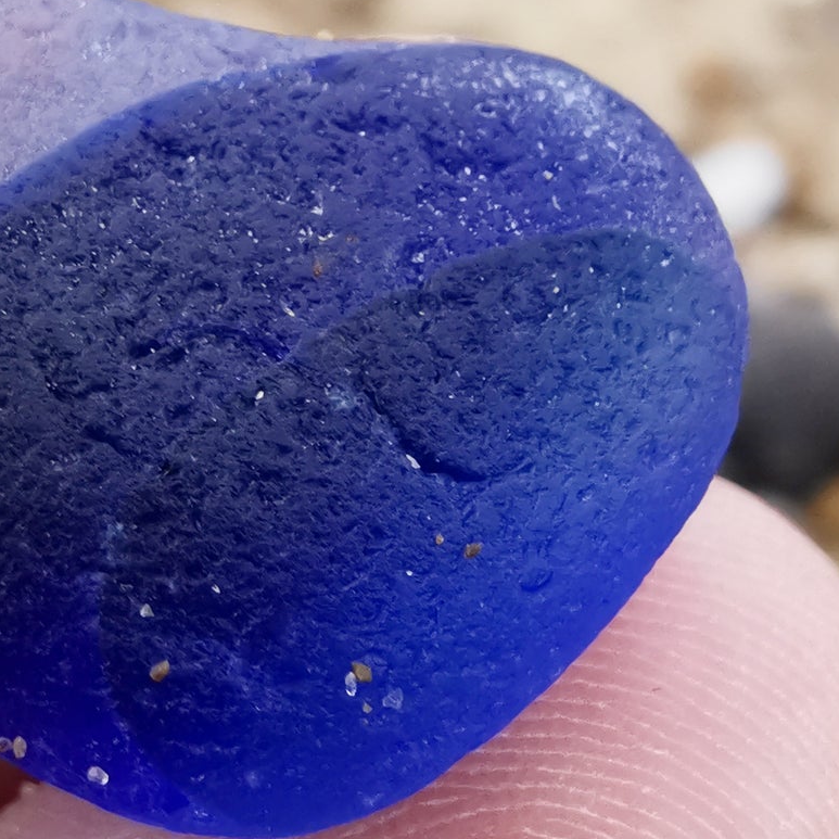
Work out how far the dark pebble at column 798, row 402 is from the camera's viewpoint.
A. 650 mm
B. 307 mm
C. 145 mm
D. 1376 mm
C.
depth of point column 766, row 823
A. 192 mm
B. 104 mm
B.
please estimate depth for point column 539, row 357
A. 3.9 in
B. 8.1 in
A.
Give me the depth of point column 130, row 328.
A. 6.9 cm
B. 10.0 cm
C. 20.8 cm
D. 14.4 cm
B.
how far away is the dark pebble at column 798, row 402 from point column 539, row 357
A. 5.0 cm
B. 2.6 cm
A.
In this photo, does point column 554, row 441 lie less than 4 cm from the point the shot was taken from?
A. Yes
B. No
B.
